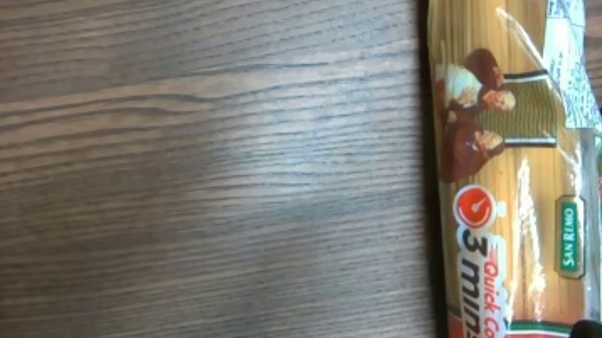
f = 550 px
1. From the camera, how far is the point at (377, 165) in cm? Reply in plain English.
In this image, the depth of the point at (377, 165) is roughly 27.4 centimetres.
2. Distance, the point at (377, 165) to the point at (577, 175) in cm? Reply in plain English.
The point at (377, 165) and the point at (577, 175) sit about 8.8 centimetres from each other.
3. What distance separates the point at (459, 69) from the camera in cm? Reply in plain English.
The depth of the point at (459, 69) is 24.5 centimetres.
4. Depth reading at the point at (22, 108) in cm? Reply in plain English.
The range from the camera to the point at (22, 108) is 25.3 centimetres.
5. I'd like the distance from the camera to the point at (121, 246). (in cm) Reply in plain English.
Relative to the camera, the point at (121, 246) sits at a depth of 26.1 centimetres.
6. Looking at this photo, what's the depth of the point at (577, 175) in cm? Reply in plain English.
The camera depth at the point at (577, 175) is 22.3 centimetres.
